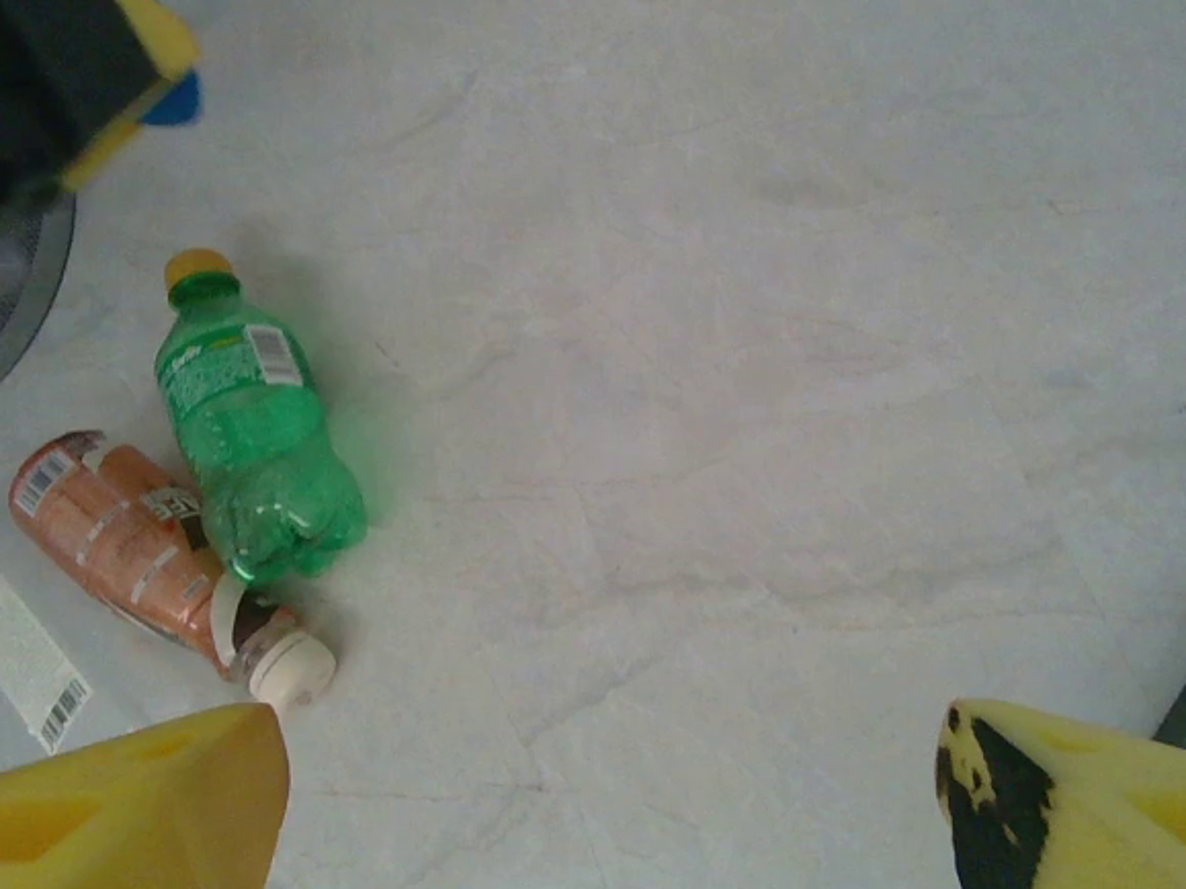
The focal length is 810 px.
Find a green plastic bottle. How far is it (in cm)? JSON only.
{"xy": [285, 509], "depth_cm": 31.4}
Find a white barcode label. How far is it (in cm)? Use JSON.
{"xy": [271, 347], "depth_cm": 33.4}
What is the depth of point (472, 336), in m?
0.352
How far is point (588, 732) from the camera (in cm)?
30.0
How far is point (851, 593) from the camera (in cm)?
27.4
